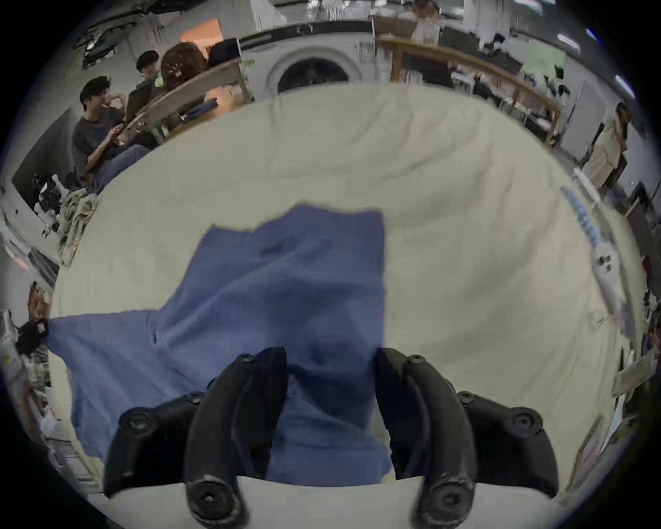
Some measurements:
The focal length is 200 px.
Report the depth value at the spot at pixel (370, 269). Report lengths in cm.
15.8
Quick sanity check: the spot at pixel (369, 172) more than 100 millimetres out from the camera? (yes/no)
yes
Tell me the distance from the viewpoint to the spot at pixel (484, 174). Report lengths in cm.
17.8
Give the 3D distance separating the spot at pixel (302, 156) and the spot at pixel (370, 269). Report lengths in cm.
15.9
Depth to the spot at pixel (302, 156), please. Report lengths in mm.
212
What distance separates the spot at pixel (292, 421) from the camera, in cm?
12.8
